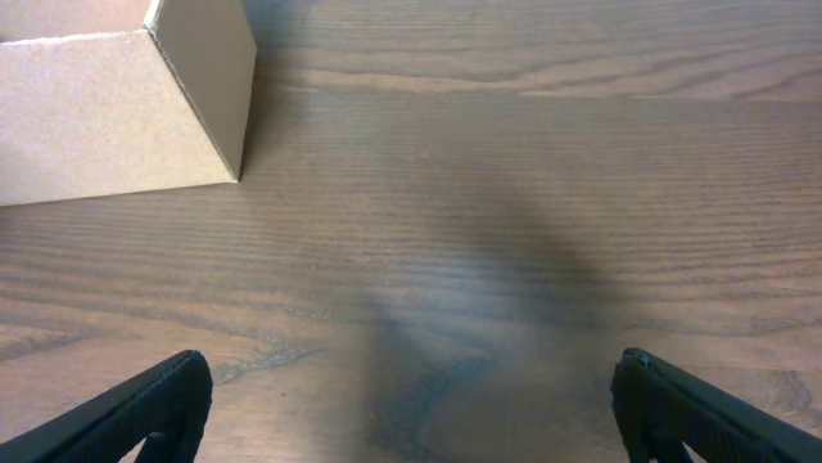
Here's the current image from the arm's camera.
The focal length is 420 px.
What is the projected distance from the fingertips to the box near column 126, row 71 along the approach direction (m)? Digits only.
0.119

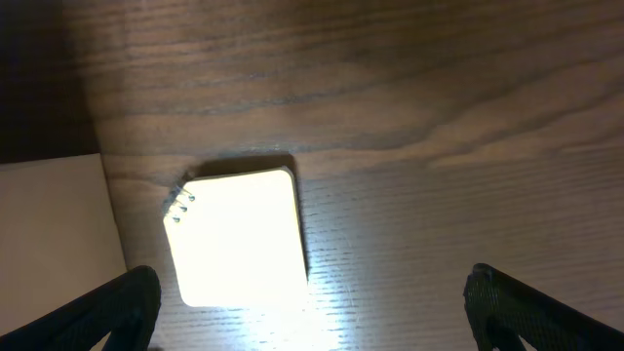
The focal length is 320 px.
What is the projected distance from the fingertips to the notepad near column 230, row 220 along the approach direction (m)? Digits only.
0.084

